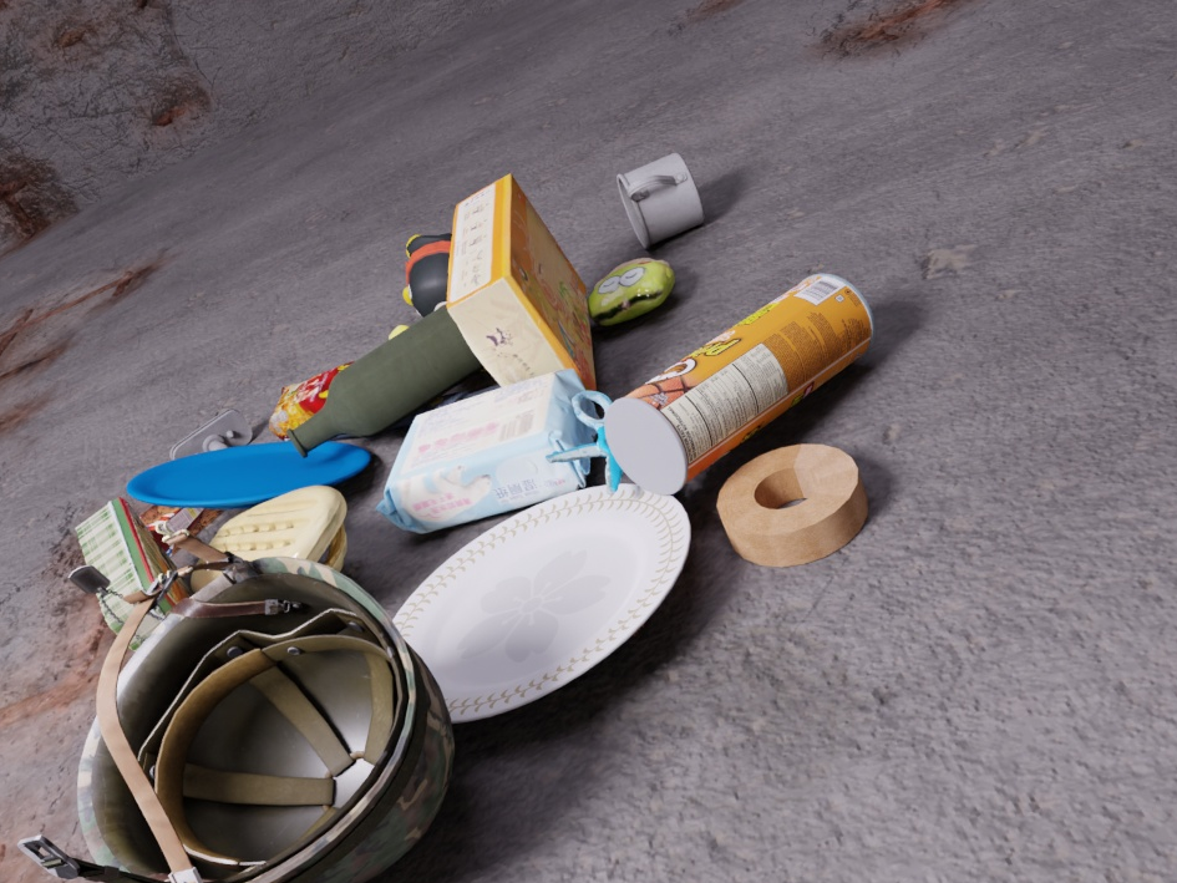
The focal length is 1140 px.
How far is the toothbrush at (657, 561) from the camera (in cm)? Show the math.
Edges: (645, 491), (635, 631)
Actual span across the view ~ 9.8 cm
Span in the image = sqrt((645 - 635)**2 + (631 - 491)**2) = 140 px
Distance = focal length * actual span / span in the image = 1140 * 9.8 / 140 = 79.8 cm
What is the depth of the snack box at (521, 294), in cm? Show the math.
Edges: (473, 193), (593, 387)
Actual span across the view ~ 20.5 cm
Span in the image = sqrt((593 - 473)**2 + (387 - 193)**2) = 228 px
Distance = focal length * actual span / span in the image = 1140 * 20.5 / 228 = 102.5 cm
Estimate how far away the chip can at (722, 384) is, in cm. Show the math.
Edges: (619, 466), (867, 301)
Actual span across the view ~ 21.6 cm
Span in the image = sqrt((867 - 619)**2 + (466 - 301)**2) = 298 px
Distance = focal length * actual span / span in the image = 1140 * 21.6 / 298 = 82.6 cm
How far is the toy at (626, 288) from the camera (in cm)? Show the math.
Edges: (588, 307), (674, 273)
Actual span across the view ~ 9.0 cm
Span in the image = sqrt((674 - 588)**2 + (307 - 273)**2) = 92 px
Distance = focal length * actual span / span in the image = 1140 * 9.0 / 92 = 111.5 cm
